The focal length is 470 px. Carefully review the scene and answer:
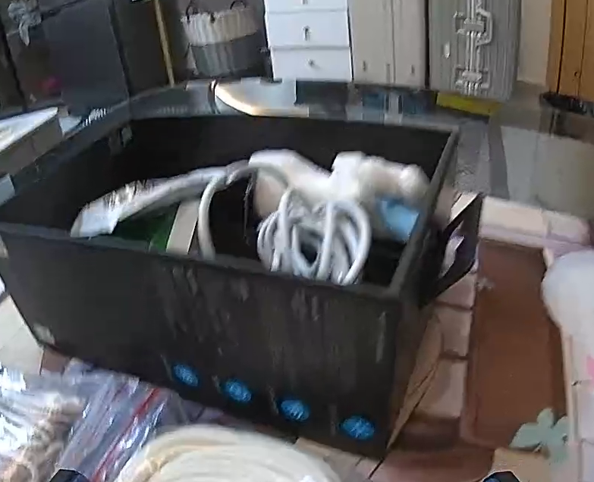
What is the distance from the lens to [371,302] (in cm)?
10.6

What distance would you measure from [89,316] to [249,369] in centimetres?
6.9

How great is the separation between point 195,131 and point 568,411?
8.62 inches

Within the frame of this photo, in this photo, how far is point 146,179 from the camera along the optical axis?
0.263 m

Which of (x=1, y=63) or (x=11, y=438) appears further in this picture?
(x=1, y=63)

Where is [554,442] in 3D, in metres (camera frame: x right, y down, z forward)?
(0.096, 0.069, 0.140)

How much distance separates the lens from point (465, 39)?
156.5cm

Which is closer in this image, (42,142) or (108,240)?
(108,240)

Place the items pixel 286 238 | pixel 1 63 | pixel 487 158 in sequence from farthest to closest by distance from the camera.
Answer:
pixel 1 63
pixel 487 158
pixel 286 238

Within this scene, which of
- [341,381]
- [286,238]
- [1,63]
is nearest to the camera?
[341,381]

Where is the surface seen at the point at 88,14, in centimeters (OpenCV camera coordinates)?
(-99.4, -119.1, 196.0)

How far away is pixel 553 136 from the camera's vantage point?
16.70 inches

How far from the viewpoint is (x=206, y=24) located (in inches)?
74.55

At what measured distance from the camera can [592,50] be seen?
1765 mm

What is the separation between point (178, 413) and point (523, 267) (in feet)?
0.608

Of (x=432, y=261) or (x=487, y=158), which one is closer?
(x=432, y=261)

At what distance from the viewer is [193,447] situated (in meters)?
0.126

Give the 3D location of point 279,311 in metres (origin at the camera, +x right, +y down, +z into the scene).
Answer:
(-0.004, 0.018, 0.120)

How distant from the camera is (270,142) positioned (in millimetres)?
227

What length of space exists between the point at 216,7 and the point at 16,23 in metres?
1.223

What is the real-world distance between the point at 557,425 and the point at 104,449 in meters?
0.169

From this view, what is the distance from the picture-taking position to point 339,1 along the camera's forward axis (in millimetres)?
1682

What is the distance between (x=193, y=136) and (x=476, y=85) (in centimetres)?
168.6
